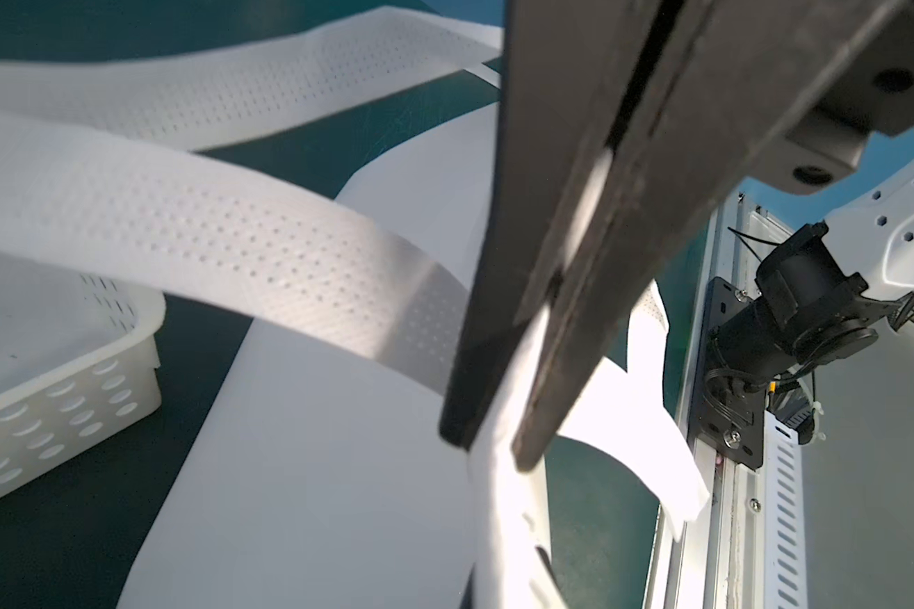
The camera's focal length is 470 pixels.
What is the lateral distance, with direction, from the gripper tips to the white perforated basket at [7, 350] (millimeters)?

left 256 millimetres

Tool tip moves 200 millimetres along its heading. Still short of the white perforated basket at [7, 350] afterwards? Write 1 for yes and 0 for no.

0

